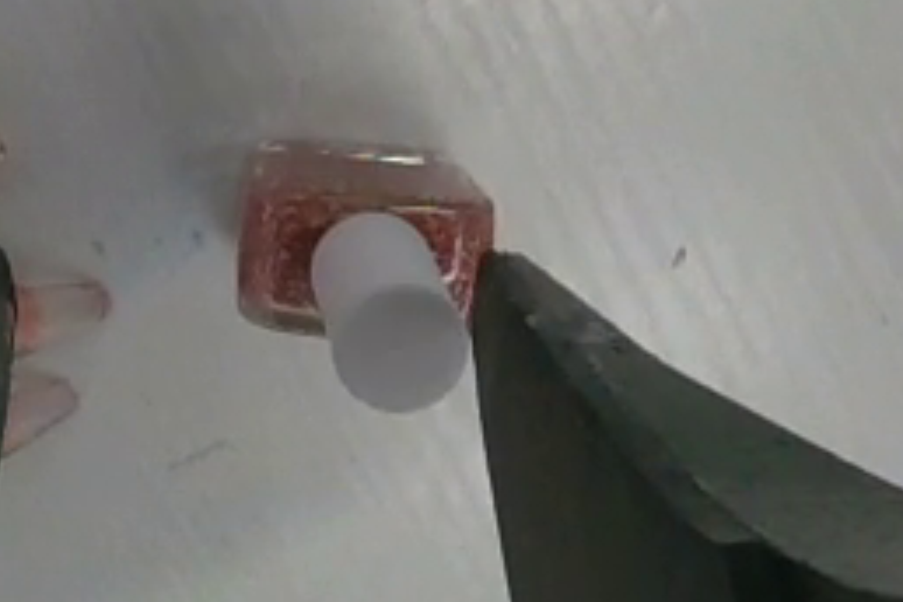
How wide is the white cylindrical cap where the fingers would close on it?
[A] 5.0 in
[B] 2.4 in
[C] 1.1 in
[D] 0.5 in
D
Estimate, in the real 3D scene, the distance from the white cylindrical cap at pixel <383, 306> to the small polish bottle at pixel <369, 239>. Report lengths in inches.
0.8 in
